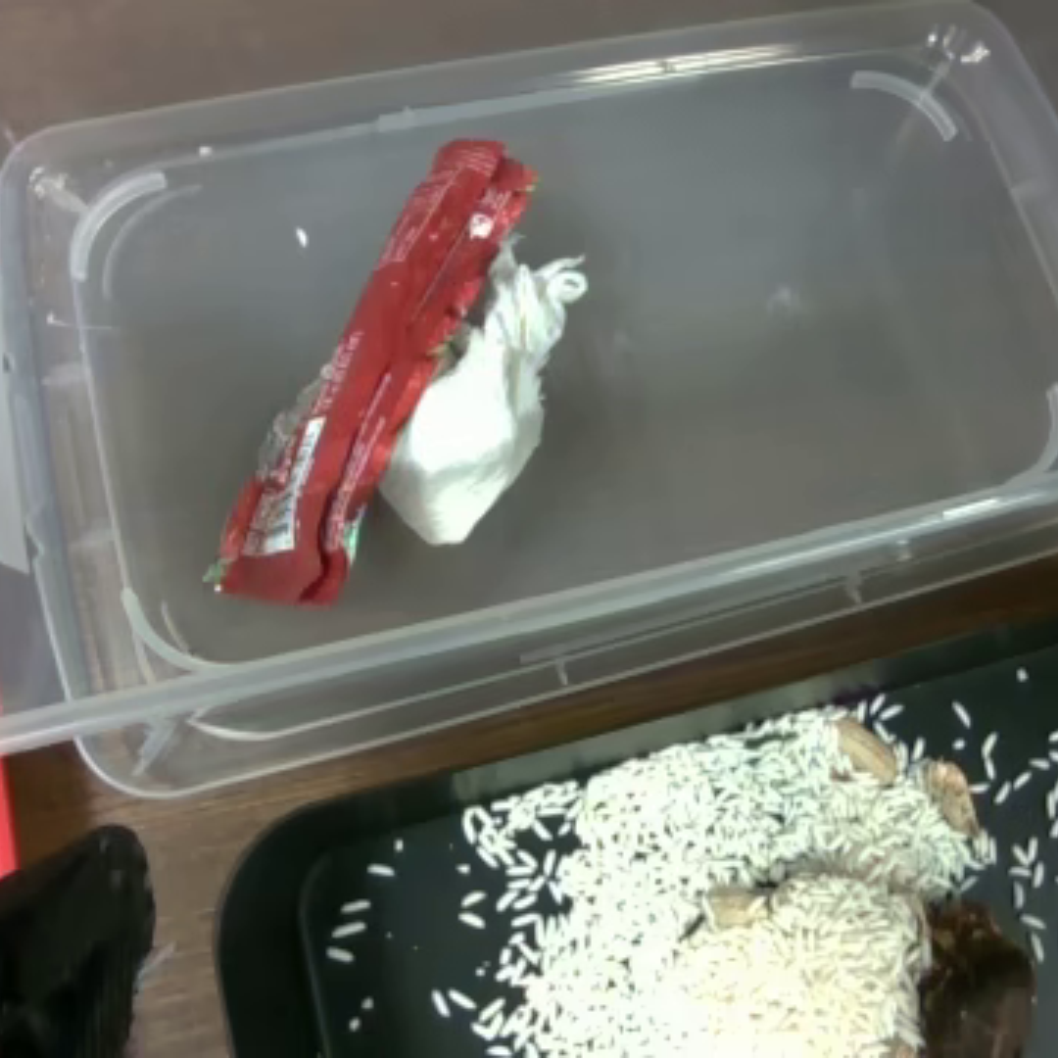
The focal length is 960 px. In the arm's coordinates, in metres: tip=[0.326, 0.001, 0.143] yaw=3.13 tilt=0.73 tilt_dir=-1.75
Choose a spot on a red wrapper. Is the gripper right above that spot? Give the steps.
Red wrapper: at (292, 530)
Where the gripper would land: (517, 837)
Error right in the picture ≈ -0.055 m
Error up in the picture ≈ 0.065 m
Picture right, in the arm's axes = (cos(yaw), sin(yaw)) = (cos(3.13), sin(3.13)) = (-1.000, 0.012)
Picture up, in the arm's axes = (-sin(yaw), cos(yaw)) = (-0.012, -1.000)
Move = error right × picture right + error up × picture up = -0.055 × (-1.000, 0.012) + 0.065 × (-0.012, -1.000) = (0.054, -0.066) m
New position = tip + move = (0.326, 0.001) + (0.054, -0.066) = (0.380, -0.065) m
Length of the move = √(0.054² + (-0.066)²) = 0.085 m
Lined up (within 0.02 m)? 0.085 ≥ 0.02, so no
